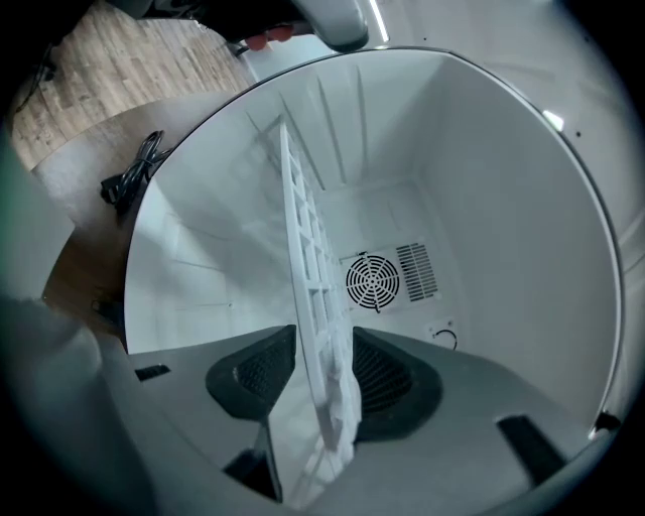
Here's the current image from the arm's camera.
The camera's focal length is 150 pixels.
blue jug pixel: Not in the image
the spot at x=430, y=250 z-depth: 22 cm
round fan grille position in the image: x=373, y=281
